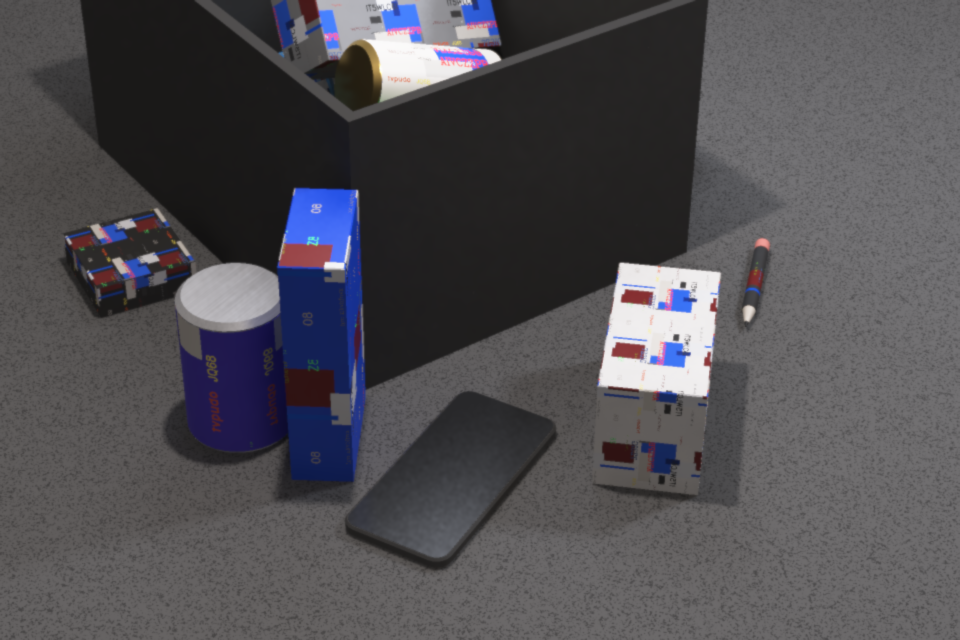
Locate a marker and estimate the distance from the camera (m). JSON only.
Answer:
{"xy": [755, 280], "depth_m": 1.456}

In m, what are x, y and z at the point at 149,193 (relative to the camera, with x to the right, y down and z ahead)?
(-0.265, -0.102, 1.565)

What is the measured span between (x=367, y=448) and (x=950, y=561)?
1.273ft

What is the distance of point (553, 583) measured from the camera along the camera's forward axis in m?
1.215

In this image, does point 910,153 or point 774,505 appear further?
point 910,153

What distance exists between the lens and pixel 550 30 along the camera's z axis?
153.6 cm

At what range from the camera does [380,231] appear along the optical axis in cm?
129.7

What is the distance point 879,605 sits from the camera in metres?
1.201

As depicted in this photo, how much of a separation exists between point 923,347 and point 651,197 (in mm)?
226

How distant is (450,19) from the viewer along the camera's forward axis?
5.061 ft

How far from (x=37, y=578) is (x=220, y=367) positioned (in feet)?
0.576

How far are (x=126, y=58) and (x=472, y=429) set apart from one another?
0.426 meters

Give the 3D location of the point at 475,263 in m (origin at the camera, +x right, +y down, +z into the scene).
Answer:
(-0.003, -0.040, 1.368)

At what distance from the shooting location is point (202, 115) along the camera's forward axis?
1.421 meters

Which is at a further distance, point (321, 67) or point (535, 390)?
point (321, 67)

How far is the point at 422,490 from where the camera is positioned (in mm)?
1271

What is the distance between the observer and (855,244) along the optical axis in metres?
1.515

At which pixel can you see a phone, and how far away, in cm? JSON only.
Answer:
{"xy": [450, 479], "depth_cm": 127.9}

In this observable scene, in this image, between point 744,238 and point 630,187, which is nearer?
point 630,187
